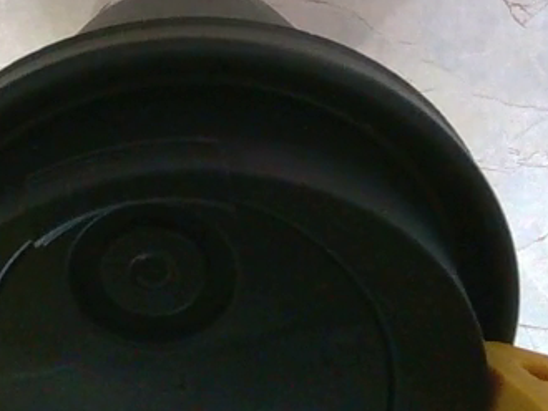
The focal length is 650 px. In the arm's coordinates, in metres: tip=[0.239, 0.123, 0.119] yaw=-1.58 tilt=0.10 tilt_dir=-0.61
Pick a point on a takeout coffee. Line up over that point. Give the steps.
Takeout coffee: pixel (188, 285)
Going straight down, the gripper lands at: (190, 383)
Gap right in the picture ≈ 0.000 m
Gap up in the picture ≈ 0.023 m
Picture right, in the arm's axes = (cos(yaw), sin(yaw)) = (cos(-1.58), sin(-1.58)) = (-0.009, -1.000)
Picture up, in the arm's axes = (-sin(yaw), cos(yaw)) = (1.000, -0.009)
Move = gap right × picture right + gap up × picture up = 0.000 × (-0.009, -1.000) + 0.023 × (1.000, -0.009) = (0.023, 0.000) m
New position = tip + move = (0.239, 0.123) + (0.023, 0.000) = (0.262, 0.123) m
Length of the move = √(0.023² + 0.000²) = 0.023 m
Lined up before moving (within 0.02 m)? 0.023 ≥ 0.02, so no
